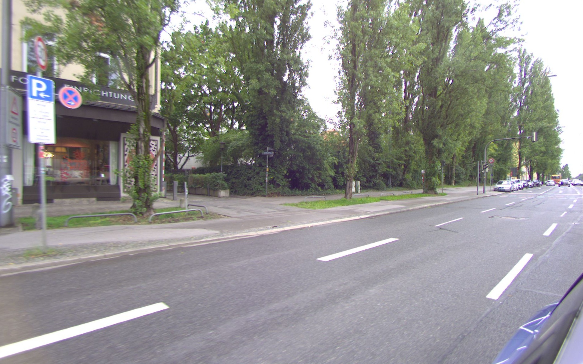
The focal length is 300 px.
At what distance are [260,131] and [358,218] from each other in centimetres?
1224

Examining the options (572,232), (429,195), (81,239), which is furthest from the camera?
(429,195)

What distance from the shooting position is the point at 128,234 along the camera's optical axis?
7.70m

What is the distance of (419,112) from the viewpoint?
2475 cm

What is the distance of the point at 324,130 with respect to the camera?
26473 millimetres

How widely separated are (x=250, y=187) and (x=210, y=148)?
19.1 feet

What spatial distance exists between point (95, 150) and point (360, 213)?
18.5 m

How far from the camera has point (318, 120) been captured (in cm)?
2595

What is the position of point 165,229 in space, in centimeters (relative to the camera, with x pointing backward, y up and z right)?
(-851, -139, -343)

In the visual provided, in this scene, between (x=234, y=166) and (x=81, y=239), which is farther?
(x=234, y=166)

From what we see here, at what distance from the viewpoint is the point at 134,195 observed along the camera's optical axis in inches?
424

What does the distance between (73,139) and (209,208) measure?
29.6ft

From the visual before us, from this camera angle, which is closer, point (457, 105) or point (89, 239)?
point (89, 239)

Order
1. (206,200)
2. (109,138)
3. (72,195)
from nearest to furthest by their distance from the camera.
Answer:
(72,195), (109,138), (206,200)

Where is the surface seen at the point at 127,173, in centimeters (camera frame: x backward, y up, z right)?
(-1091, 20, -581)

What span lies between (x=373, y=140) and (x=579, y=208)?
711 inches

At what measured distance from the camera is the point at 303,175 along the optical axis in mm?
25592

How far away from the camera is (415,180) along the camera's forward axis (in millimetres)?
41675

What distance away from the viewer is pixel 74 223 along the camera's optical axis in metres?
9.61

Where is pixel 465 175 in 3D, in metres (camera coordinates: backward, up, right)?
(-49.46, 0.43, 29.13)

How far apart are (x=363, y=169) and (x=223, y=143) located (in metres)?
13.6

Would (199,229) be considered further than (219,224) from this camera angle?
No

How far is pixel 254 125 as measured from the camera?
22473 millimetres
